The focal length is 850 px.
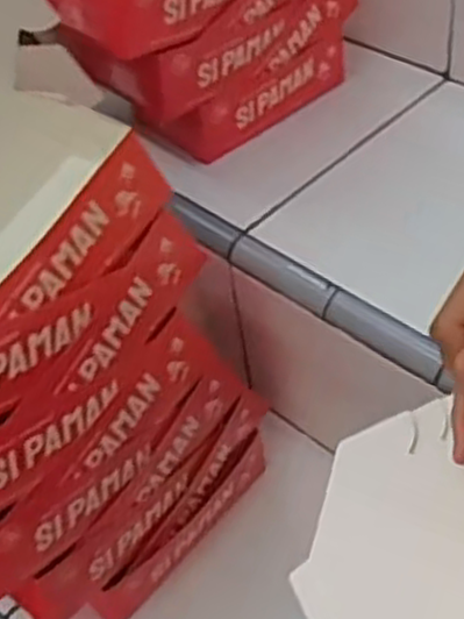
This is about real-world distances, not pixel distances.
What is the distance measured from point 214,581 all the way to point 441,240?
1.251ft

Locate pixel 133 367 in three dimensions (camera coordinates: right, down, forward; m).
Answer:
(-0.061, 0.036, 0.551)

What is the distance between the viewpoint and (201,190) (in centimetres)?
72.5

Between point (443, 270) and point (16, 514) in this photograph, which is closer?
point (16, 514)

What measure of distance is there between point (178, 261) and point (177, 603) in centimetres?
29.3

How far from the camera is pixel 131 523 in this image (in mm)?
609

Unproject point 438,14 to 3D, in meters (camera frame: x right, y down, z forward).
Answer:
(0.190, -0.272, 0.760)

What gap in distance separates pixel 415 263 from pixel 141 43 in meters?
0.360

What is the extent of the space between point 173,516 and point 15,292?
0.254 metres

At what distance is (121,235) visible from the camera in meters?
0.510

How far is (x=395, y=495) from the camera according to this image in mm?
499

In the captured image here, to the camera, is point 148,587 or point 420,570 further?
point 148,587

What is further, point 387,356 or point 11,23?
point 387,356

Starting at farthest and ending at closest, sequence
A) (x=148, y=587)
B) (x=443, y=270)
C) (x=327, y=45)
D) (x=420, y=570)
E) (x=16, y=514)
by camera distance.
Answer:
(x=443, y=270)
(x=327, y=45)
(x=148, y=587)
(x=16, y=514)
(x=420, y=570)

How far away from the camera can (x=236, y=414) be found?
0.668m

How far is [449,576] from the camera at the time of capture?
471 millimetres

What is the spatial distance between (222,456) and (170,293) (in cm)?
17.2

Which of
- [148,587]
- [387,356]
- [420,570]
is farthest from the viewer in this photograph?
[148,587]

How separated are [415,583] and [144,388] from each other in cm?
20.9

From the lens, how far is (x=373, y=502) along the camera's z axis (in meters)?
0.499

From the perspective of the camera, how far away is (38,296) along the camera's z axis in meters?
0.479

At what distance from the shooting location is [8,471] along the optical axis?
1.666ft

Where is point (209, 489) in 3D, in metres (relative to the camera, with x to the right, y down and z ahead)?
(-0.016, 0.139, 0.674)
